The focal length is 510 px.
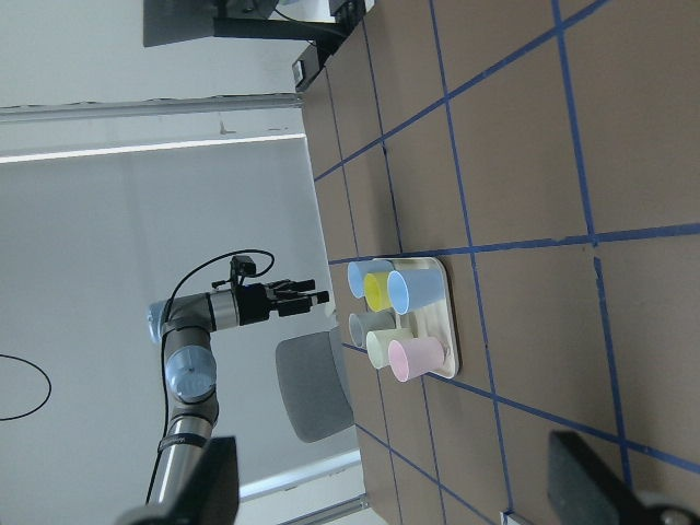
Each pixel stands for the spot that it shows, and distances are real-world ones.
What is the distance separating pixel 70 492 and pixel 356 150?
2111mm

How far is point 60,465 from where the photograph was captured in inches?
88.44

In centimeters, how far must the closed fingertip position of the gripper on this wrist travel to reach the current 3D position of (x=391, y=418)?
111.3

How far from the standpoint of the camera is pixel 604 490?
113 mm

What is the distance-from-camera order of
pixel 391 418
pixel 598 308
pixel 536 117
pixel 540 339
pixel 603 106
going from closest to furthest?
1. pixel 603 106
2. pixel 598 308
3. pixel 536 117
4. pixel 540 339
5. pixel 391 418

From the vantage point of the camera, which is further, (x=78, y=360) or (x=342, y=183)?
(x=78, y=360)

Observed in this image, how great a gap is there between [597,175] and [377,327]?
61.7cm

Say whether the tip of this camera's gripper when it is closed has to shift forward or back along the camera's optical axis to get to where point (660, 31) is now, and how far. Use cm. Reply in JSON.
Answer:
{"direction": "forward", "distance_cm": 30.5}

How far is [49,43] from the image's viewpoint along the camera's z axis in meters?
2.306

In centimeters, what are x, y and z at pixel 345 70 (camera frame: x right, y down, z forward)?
(-1.6, -42.7, 113.0)

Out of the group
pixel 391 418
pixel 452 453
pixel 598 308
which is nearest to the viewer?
pixel 598 308

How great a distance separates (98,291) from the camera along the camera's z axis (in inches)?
91.86

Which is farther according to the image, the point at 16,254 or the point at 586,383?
the point at 16,254

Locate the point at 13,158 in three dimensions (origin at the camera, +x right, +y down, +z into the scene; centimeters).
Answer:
(-150.4, -46.5, 224.8)

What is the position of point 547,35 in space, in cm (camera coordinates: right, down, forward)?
(22.6, -26.4, 58.9)

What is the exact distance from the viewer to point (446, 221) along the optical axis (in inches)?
33.62

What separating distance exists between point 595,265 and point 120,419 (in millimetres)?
2320

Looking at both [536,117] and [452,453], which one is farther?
[452,453]

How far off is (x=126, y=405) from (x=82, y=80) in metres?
1.518

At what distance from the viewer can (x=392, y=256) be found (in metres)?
1.071

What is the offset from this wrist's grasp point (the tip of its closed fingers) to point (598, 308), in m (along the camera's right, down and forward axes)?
(0.272, -0.004, 0.426)

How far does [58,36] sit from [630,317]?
265.6 centimetres

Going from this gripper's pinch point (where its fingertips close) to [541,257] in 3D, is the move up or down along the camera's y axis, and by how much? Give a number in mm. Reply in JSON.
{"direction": "up", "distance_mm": 64}

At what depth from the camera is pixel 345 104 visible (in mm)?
1161

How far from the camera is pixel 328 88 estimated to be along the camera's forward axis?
1.237 meters

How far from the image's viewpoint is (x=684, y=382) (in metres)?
0.501

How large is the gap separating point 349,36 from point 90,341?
1900 mm
